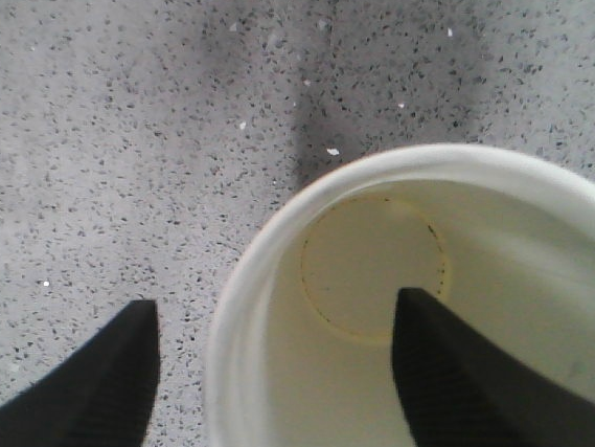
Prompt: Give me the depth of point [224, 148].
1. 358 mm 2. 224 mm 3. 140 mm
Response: 2

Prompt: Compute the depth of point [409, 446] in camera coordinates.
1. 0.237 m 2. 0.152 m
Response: 2

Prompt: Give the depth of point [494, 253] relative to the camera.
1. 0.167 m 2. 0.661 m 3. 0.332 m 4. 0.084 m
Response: 1

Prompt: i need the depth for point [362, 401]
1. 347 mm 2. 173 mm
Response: 2

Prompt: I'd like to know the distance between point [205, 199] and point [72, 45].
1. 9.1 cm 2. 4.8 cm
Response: 1

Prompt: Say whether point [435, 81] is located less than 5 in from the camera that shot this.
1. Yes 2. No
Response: 2

